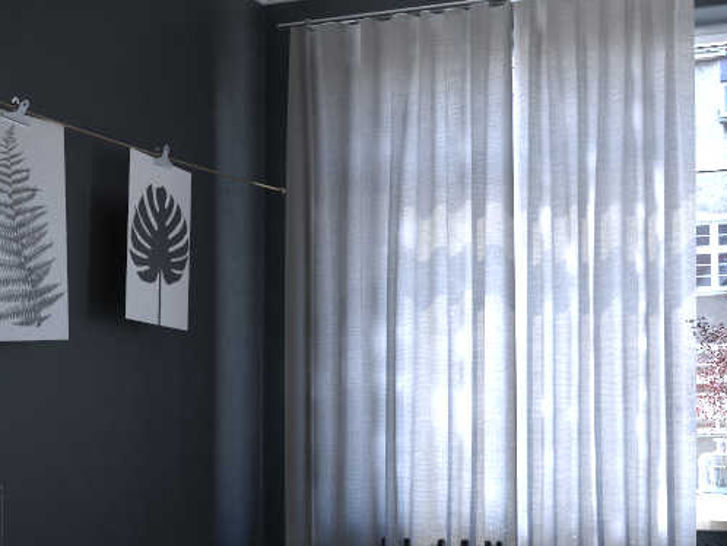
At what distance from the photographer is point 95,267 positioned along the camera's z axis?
4.31 m

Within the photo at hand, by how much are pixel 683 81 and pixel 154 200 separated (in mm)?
1923

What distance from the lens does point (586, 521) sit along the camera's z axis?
458 cm

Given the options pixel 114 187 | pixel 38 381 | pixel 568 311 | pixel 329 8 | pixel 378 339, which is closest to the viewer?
pixel 38 381

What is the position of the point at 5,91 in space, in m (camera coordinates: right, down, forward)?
(-1.06, -0.54, 3.93)

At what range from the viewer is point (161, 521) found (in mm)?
4592

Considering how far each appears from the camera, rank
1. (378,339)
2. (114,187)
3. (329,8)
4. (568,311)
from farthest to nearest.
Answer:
(329,8) → (378,339) → (568,311) → (114,187)

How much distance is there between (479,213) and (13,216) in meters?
1.83

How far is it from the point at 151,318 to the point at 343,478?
111 cm

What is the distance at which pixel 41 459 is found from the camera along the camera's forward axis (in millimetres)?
3975

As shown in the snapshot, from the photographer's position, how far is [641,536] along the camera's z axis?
14.9 ft

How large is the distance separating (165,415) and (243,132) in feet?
4.27

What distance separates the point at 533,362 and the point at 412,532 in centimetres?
80

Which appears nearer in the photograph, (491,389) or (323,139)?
(491,389)

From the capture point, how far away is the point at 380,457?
500 centimetres

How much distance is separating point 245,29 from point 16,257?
1968 mm

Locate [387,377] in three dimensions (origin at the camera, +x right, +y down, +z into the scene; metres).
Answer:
(0.09, 0.40, 4.97)

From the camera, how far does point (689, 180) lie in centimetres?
465

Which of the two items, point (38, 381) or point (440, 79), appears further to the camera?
point (440, 79)

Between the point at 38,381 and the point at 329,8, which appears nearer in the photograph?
the point at 38,381

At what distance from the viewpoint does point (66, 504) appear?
13.4 feet

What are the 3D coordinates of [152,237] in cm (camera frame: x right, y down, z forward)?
(-72, -12, 444)

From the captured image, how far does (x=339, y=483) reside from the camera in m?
5.01
